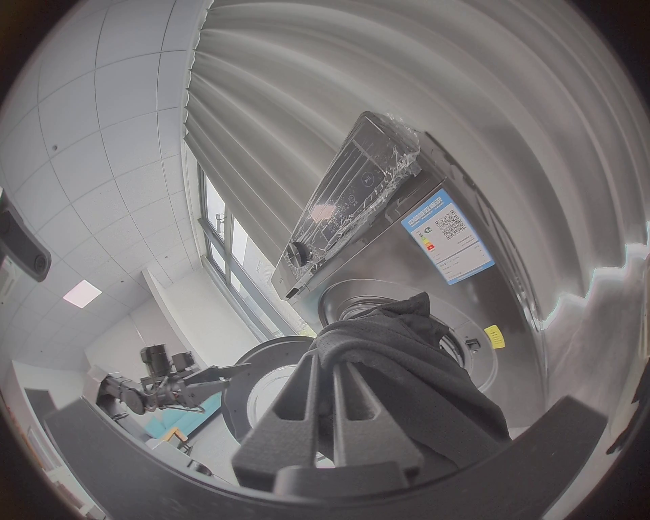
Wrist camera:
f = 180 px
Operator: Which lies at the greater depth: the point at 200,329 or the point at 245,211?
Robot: point at 200,329
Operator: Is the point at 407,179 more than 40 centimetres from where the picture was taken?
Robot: No.
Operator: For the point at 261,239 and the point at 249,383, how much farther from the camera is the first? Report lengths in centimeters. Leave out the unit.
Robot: 83
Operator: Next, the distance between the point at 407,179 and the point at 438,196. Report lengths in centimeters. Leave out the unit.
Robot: 4
